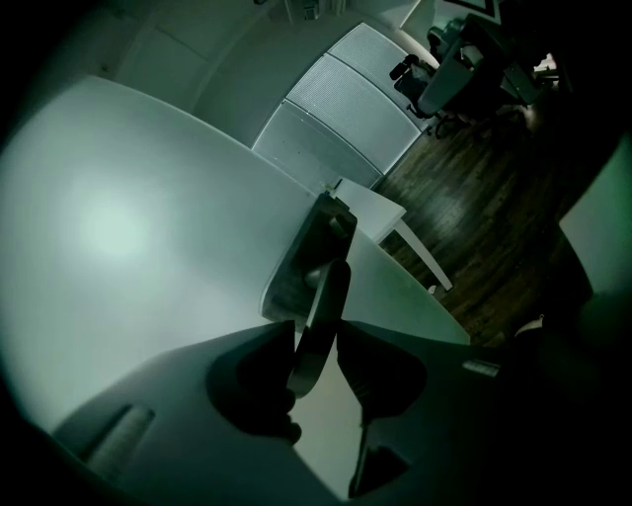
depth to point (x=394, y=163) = 221 cm.
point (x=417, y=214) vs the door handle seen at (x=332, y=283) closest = The door handle seen at (x=332, y=283).
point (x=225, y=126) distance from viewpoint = 176 cm.
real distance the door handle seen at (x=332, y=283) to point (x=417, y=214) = 164 cm.
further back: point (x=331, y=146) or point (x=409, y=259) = Point (x=331, y=146).
